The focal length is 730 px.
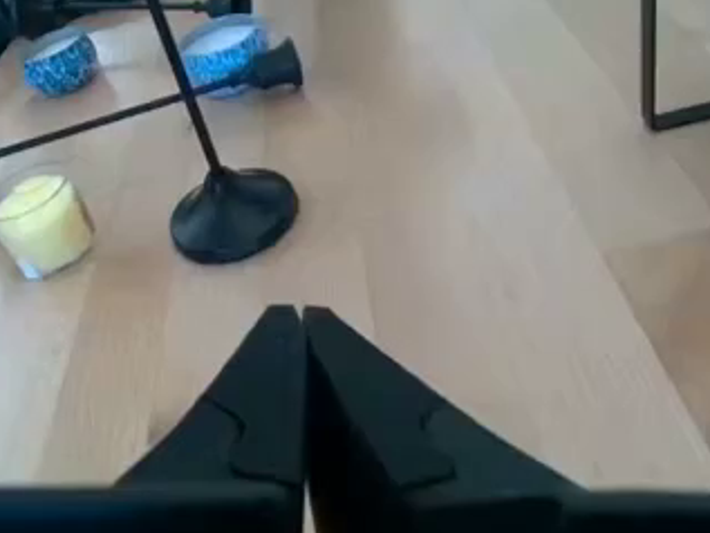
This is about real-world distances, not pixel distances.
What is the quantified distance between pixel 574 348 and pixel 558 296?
27 millimetres

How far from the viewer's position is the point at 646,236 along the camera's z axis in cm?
31.1

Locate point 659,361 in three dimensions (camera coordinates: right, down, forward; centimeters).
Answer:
(10.1, 3.1, 26.7)

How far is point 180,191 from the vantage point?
16.11 inches

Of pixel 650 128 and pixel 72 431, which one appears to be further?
pixel 650 128

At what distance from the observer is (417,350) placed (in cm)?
29.1

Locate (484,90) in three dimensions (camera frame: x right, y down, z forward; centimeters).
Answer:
(7.1, -9.9, 41.7)

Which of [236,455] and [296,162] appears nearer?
[236,455]

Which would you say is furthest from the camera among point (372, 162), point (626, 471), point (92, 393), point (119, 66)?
point (119, 66)

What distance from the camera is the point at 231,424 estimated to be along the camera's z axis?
2.70 inches

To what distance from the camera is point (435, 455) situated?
66mm

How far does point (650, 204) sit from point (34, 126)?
0.424 metres

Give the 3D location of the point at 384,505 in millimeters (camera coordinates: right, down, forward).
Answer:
(2, 21, 67)

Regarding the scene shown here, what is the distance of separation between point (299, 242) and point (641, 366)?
0.513 feet

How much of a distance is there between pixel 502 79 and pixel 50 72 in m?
0.343

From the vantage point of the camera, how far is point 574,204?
1.093 feet

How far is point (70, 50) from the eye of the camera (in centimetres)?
53.5

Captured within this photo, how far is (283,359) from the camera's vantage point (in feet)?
0.279

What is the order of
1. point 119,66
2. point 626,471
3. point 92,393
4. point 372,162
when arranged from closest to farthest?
point 626,471 < point 92,393 < point 372,162 < point 119,66

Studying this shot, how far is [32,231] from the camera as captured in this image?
358mm

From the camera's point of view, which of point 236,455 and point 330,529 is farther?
point 330,529

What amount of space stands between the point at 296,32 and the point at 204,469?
0.516 m

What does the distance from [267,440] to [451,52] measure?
1.394ft
